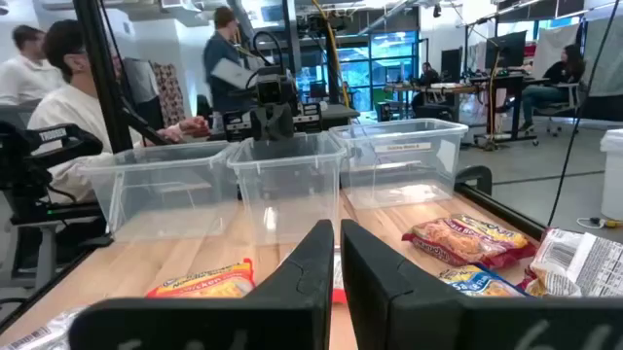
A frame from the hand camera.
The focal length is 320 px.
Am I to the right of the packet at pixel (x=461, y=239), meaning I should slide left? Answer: no
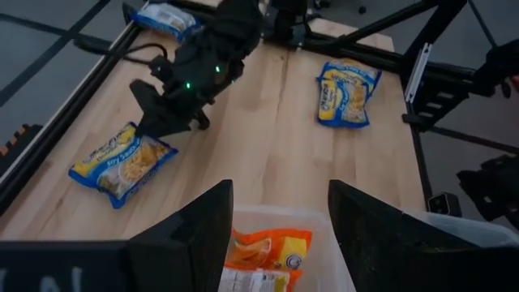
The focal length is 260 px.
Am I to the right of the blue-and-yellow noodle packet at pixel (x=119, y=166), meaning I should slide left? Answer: yes
